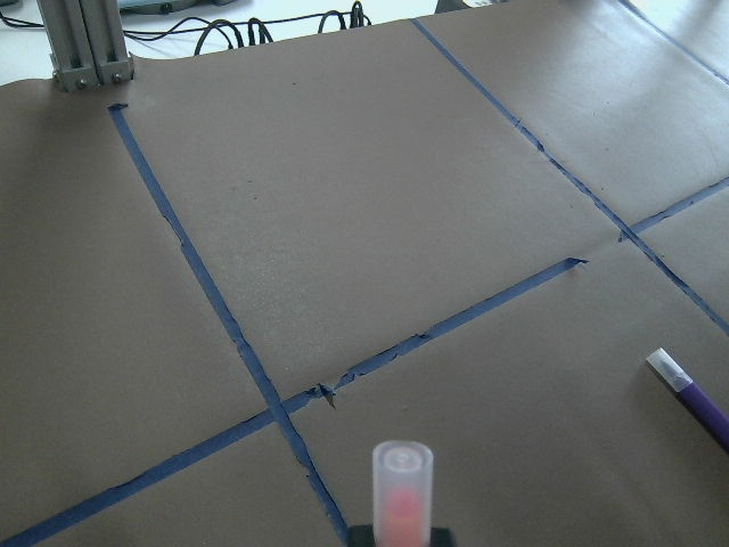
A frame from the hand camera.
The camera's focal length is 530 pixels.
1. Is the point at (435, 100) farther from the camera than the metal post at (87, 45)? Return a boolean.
True
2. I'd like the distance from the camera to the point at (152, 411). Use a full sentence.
The point at (152, 411) is at a depth of 0.352 meters.
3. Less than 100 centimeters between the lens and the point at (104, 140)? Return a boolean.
True
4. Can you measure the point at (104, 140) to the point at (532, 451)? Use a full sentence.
The actual distance between the point at (104, 140) and the point at (532, 451) is close to 0.449 meters.
